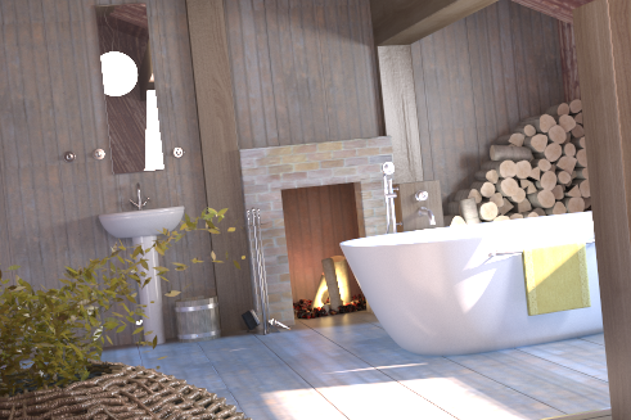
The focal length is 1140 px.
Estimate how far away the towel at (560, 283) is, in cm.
610.8
